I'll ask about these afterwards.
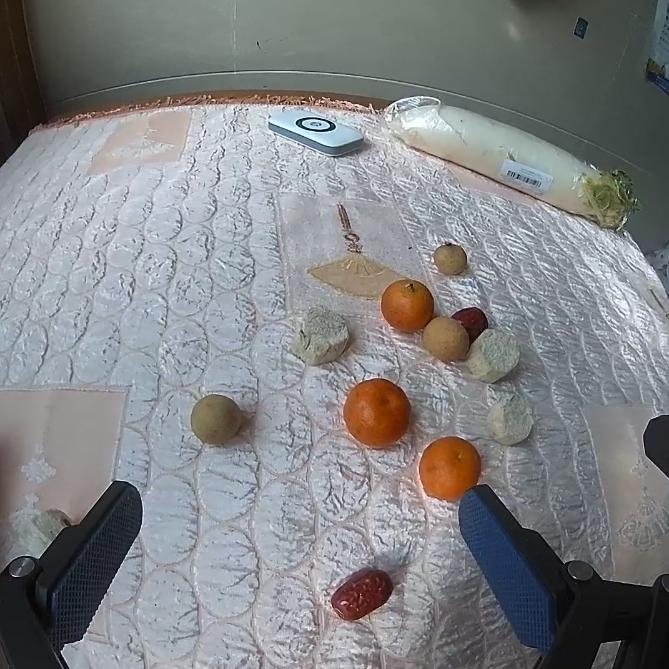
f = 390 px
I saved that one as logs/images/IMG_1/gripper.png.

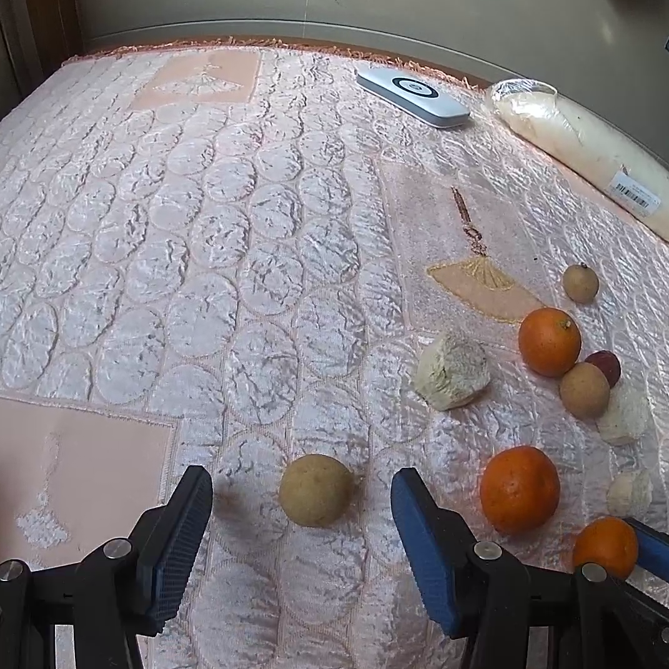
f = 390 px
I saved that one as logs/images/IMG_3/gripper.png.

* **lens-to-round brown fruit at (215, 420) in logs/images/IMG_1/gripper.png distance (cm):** 17.7
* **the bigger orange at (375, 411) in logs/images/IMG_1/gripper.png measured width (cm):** 3.4
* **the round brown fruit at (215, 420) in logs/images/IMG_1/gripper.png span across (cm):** 2.4
